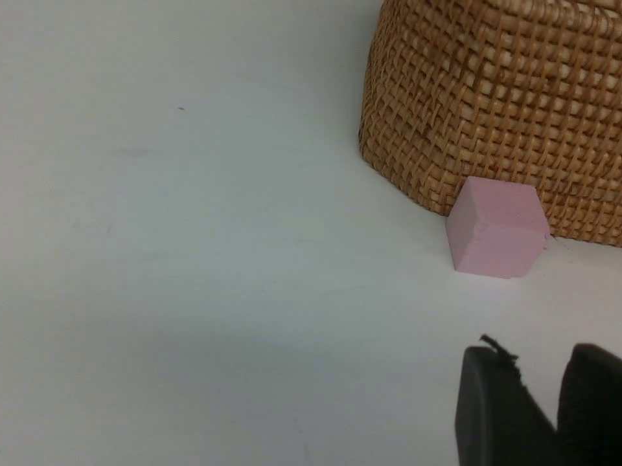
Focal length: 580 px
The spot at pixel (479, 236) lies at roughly 11 inches from the camera.
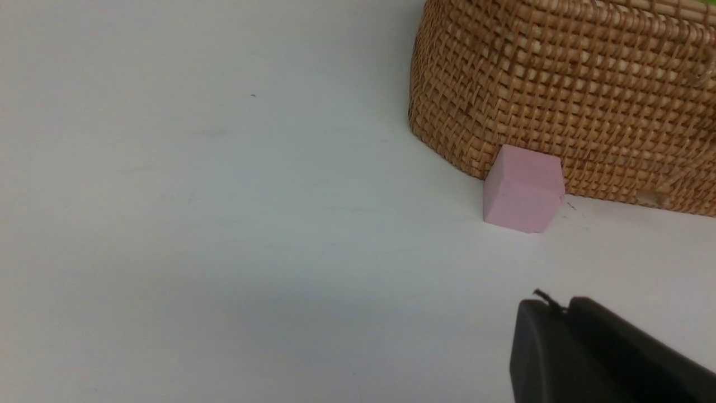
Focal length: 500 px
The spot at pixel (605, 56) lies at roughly 11 inches from the camera.
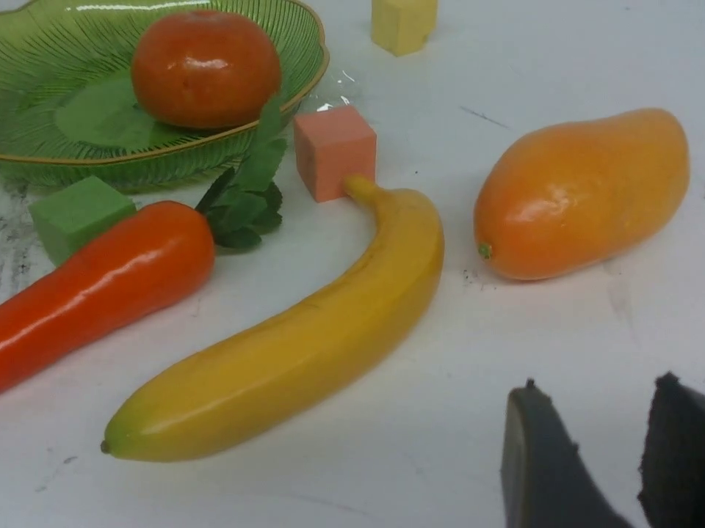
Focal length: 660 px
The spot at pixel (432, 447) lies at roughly 10 inches from the camera.
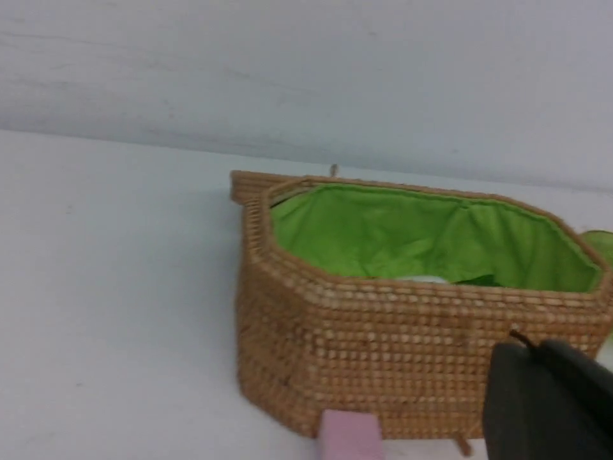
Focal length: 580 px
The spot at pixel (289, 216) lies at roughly 19 inches from the camera.
